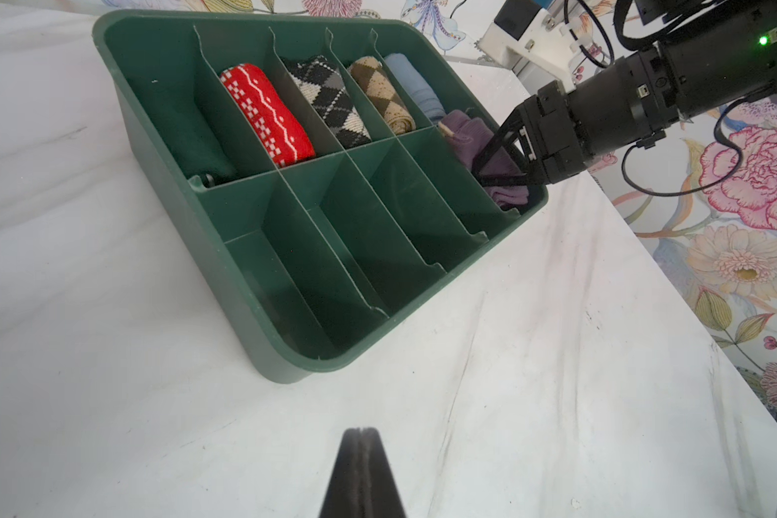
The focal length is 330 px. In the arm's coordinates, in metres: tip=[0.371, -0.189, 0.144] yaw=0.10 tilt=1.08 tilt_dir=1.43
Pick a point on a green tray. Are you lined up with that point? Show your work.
Green tray: at (325, 244)
Going straight down, the gripper lands at: (267, 470)
Error right in the image ≈ 0.008 m
Error up in the image ≈ 0.114 m
Image right, in the arm's axes = (cos(yaw), sin(yaw)) = (cos(0.10), sin(0.10)) = (0.995, 0.100)
Image up, in the arm's axes = (-sin(yaw), cos(yaw)) = (-0.100, 0.995)
Move = error right × image right + error up × image up = 0.008 × (0.995, 0.100) + 0.114 × (-0.100, 0.995) = (-0.003, 0.114) m
Goal = tip + move = (0.371, -0.189) + (-0.003, 0.114) = (0.368, -0.075) m
Distance to move = √((-0.003)² + 0.114²) = 0.114 m
Lined up (within 0.02 m)? 0.114 ≥ 0.02, so no
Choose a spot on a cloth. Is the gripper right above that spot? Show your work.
Cloth: at (278, 130)
Going straight down, the gripper lands at: (267, 470)
Error right in the image ≈ -0.031 m, ignoring height (the point only appears right of the landing spot because of the viewpoint)
Error up in the image ≈ 0.200 m
Image right, in the arm's axes = (cos(yaw), sin(yaw)) = (cos(0.10), sin(0.10)) = (0.995, 0.100)
Image up, in the arm's axes = (-sin(yaw), cos(yaw)) = (-0.100, 0.995)
Move = error right × image right + error up × image up = -0.031 × (0.995, 0.100) + 0.200 × (-0.100, 0.995) = (-0.051, 0.196) m
Goal = tip + move = (0.371, -0.189) + (-0.051, 0.196) = (0.320, 0.007) m
Distance to move = √((-0.051)² + 0.196²) = 0.203 m
Lined up (within 0.02 m)? 0.203 ≥ 0.02, so no
